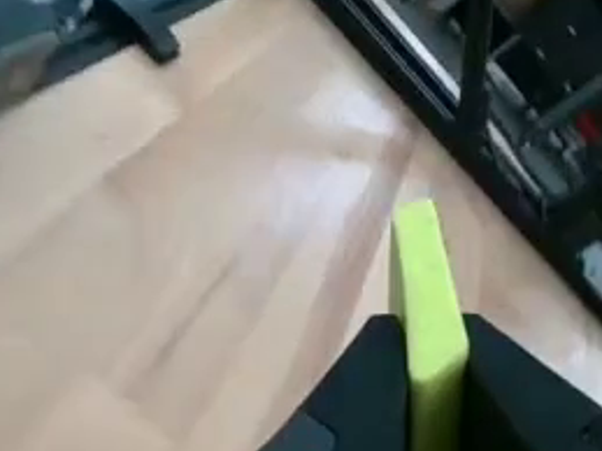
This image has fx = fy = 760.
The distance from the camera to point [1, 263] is 27cm.
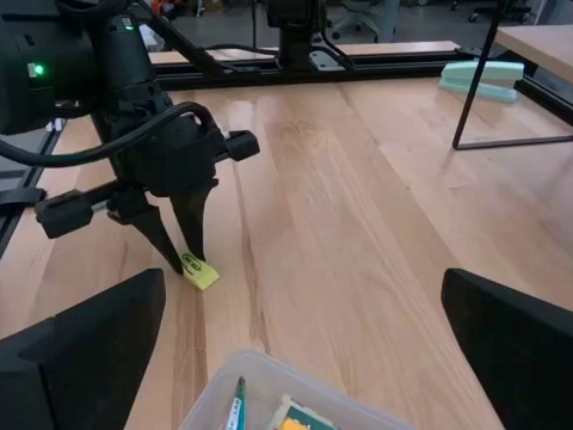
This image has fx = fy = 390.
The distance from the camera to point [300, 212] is 40cm.
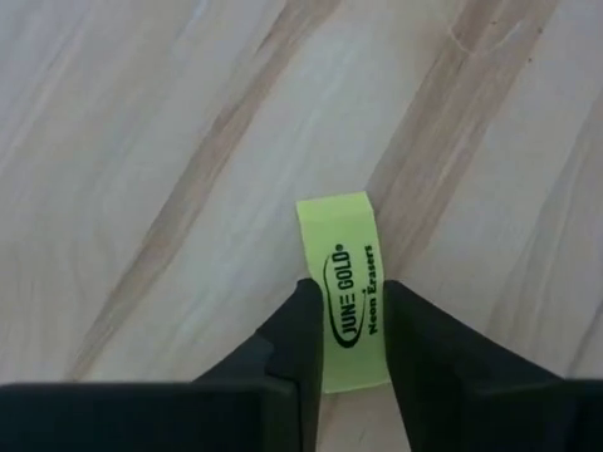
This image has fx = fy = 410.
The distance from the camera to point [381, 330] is 10cm.
